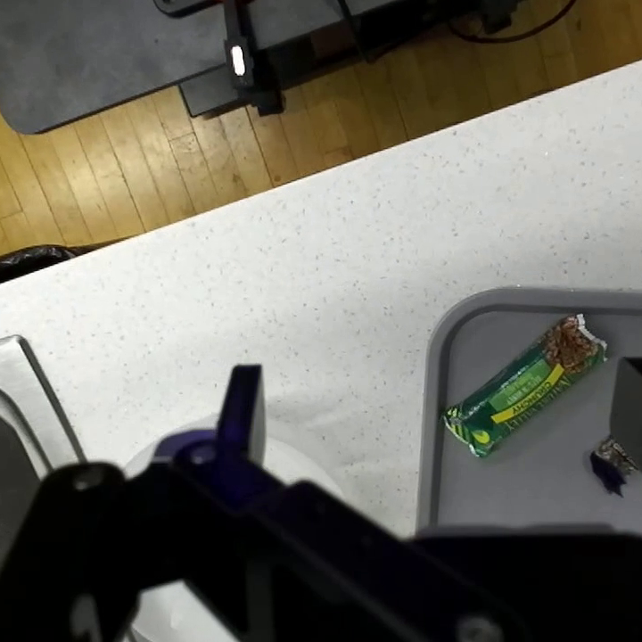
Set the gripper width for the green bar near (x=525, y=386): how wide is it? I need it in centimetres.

roughly 4.1 centimetres

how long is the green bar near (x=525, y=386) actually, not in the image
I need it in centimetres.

Roughly 13.1 centimetres at its longest.

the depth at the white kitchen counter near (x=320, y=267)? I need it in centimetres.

About 51.7 centimetres.

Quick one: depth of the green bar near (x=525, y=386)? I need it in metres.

Somewhere near 0.501 metres.

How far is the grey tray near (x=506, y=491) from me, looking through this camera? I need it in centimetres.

55.2 centimetres, roughly.

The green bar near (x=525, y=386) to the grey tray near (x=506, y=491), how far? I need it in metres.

The distance is about 0.108 metres.

